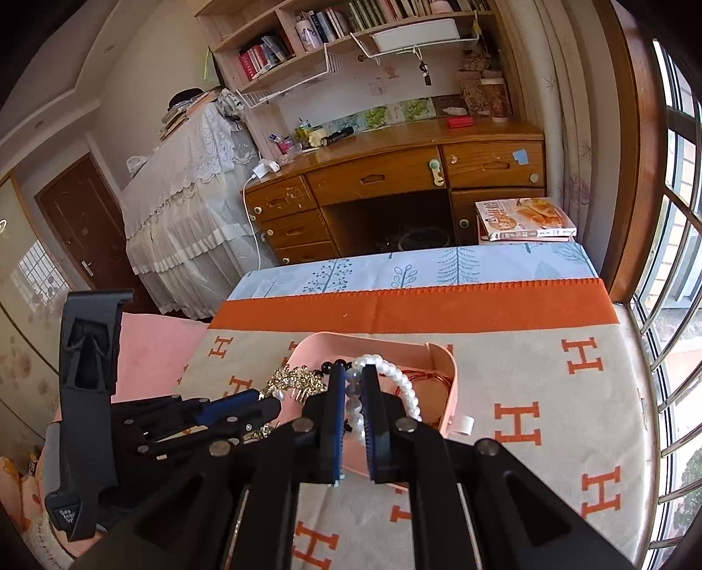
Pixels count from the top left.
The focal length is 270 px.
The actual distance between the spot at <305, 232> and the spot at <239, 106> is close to 702 millimeters.
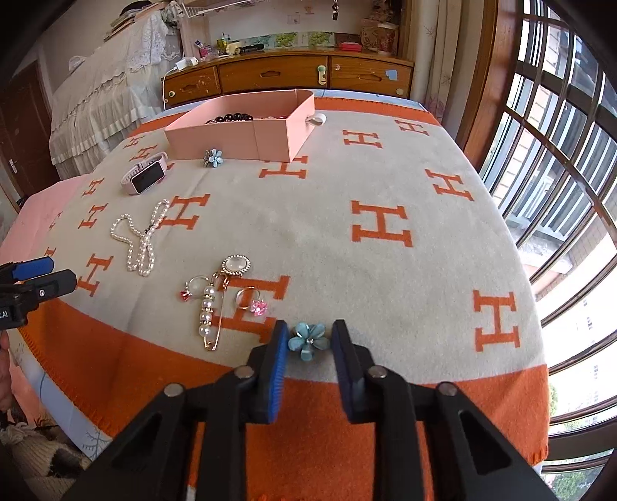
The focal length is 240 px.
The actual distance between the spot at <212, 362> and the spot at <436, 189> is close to 240 millimeters.
